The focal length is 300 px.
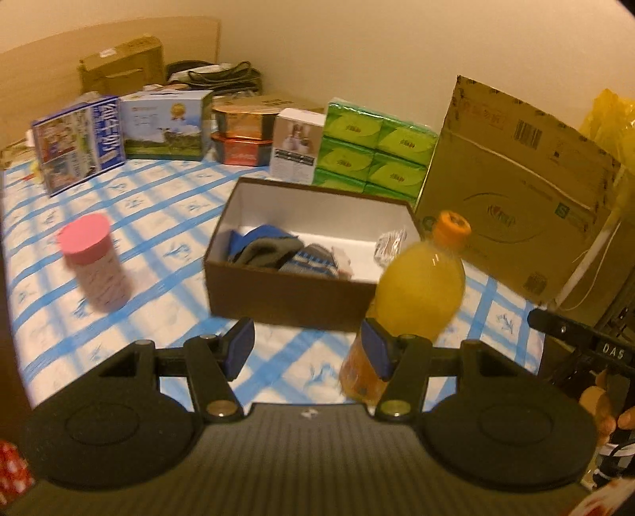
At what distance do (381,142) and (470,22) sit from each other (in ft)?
2.44

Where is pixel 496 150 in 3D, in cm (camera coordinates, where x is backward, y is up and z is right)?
(-48.9, 20.5, 37.8)

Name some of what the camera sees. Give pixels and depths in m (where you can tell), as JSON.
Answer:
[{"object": "striped sock", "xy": [316, 264], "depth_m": 0.508}, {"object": "pink-lidded jar", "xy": [93, 264], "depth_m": 0.337}, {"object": "orange juice bottle", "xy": [421, 286], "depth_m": 0.246}, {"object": "blue-checked cloth", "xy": [159, 222], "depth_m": 0.581}, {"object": "brown box", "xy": [286, 294], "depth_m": 0.390}, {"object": "crinkled clear wrapper", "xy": [391, 246]}]

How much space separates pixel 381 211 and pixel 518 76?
0.83 meters

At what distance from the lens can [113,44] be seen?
96.7 centimetres

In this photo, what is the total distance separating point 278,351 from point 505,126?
585 millimetres

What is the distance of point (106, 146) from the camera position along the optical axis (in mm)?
686

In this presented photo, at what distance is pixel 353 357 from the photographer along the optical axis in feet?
1.13

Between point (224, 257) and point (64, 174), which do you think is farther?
point (64, 174)

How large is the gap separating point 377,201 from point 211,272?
1.164 ft

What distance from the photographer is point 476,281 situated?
596mm

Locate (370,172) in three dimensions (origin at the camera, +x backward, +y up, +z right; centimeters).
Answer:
(-68.2, 18.8, 14.5)

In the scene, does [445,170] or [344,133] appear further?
[344,133]

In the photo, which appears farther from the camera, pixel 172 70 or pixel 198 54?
pixel 198 54

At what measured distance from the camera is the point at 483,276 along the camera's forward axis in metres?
0.61

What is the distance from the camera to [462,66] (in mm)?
847

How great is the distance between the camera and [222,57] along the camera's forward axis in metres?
1.52

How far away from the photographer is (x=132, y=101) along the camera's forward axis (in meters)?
0.68
